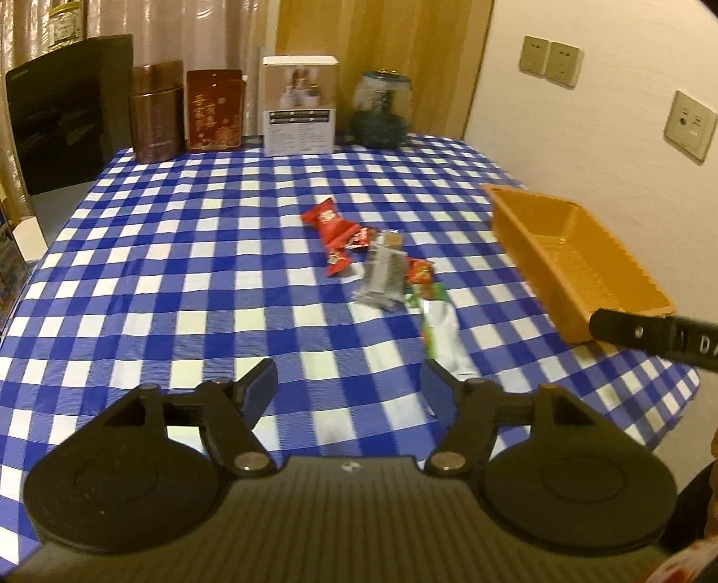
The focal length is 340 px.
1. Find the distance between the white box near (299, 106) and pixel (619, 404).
64.3 cm
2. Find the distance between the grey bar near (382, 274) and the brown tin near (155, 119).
50.3 cm
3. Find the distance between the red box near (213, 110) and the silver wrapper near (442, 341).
55.2 cm
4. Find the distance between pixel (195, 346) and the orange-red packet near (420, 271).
23.1 cm
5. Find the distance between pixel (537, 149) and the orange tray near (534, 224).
24.7 cm
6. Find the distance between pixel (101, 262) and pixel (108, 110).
56.8 cm
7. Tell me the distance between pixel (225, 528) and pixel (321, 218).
37.3 cm
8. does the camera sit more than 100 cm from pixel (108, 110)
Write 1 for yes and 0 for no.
0
